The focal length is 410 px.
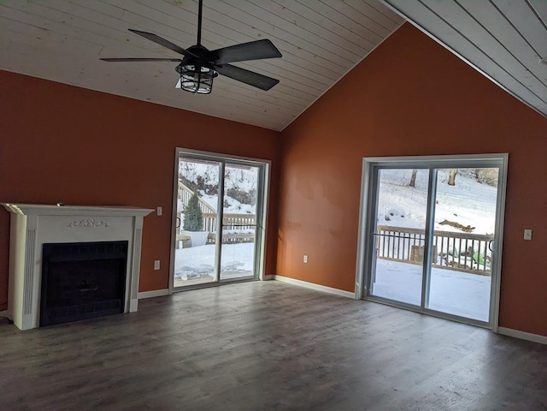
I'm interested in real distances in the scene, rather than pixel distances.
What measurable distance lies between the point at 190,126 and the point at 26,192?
2.13 m

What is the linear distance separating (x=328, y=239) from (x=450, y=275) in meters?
1.74

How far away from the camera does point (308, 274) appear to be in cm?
620

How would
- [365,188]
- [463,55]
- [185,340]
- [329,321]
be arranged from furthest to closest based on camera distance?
[365,188]
[329,321]
[185,340]
[463,55]

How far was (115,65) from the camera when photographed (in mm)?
4285

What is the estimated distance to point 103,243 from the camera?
4.23 m

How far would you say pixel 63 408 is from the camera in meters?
2.45

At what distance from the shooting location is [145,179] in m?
5.05

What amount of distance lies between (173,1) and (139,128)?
1.75m

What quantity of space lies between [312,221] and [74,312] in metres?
3.43

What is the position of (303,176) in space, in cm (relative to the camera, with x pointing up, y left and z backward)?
(44, -47, -629)

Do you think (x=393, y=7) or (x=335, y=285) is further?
(x=335, y=285)

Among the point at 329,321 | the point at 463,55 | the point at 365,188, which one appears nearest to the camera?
the point at 463,55

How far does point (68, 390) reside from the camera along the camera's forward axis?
8.77 feet

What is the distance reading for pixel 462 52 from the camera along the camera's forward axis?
2412 millimetres

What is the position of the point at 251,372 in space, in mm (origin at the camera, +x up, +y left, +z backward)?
(-1269, 166, -3100)

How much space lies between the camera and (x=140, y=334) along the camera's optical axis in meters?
3.79

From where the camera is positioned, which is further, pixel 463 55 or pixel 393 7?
pixel 463 55

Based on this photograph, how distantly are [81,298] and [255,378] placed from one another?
214 cm

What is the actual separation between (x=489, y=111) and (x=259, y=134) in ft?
10.4

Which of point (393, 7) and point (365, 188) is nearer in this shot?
point (393, 7)

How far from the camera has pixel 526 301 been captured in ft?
14.0

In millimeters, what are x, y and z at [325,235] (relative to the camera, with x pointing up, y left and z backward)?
(-447, -762, -6016)
